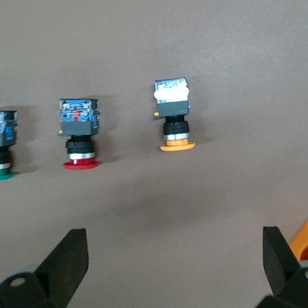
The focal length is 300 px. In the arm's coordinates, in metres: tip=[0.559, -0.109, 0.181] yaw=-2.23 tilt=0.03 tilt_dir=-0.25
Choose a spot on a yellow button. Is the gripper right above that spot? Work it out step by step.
Yellow button: at (174, 119)
Spot straight below the gripper: (185, 160)
Error right in the picture ≈ -0.011 m
Error up in the picture ≈ 0.051 m
Picture right, in the arm's axes = (cos(yaw), sin(yaw)) = (cos(-2.23), sin(-2.23)) = (-0.612, -0.790)
Picture up, in the arm's axes = (-sin(yaw), cos(yaw)) = (0.790, -0.612)
Move = error right × picture right + error up × picture up = -0.011 × (-0.612, -0.790) + 0.051 × (0.790, -0.612) = (0.047, -0.023) m
Target = tip + move = (0.559, -0.109) + (0.047, -0.023) = (0.606, -0.132) m
Distance to move = √(0.047² + (-0.023)²) = 0.052 m
Lined up (within 0.02 m)? 0.052 ≥ 0.02, so no
